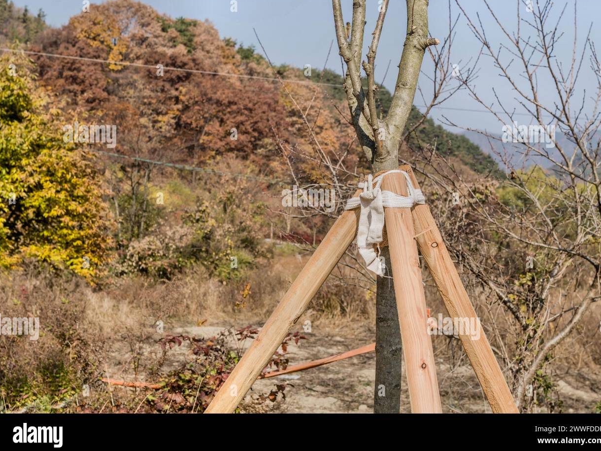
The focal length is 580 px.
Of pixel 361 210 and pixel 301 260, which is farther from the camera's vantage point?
pixel 301 260

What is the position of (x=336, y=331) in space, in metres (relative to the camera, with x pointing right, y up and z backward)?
(0.49, -1.43, -7.80)

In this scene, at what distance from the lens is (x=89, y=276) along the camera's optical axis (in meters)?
8.34

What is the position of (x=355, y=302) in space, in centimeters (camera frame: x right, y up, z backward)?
(78, -110, -823)

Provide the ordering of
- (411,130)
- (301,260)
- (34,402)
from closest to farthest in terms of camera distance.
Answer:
(411,130) → (34,402) → (301,260)

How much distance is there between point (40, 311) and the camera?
5.84 metres

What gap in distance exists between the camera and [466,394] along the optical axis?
5.54m

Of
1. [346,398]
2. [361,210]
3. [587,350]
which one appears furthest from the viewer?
[587,350]

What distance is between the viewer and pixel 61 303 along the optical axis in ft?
19.9

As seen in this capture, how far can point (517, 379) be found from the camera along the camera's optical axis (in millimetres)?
3485

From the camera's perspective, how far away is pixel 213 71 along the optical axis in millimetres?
20135

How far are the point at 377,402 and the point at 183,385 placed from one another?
184 cm

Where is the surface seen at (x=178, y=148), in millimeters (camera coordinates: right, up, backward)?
(-3486, 2189, -16567)

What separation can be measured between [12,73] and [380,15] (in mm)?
6776

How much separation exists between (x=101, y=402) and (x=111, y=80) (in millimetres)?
17209

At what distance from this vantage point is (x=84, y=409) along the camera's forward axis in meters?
3.84

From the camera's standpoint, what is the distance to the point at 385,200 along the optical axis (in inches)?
79.7

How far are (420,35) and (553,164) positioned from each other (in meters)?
1.62

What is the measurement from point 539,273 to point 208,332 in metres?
4.68

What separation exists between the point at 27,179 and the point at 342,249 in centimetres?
654

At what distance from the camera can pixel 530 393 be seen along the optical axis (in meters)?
3.48
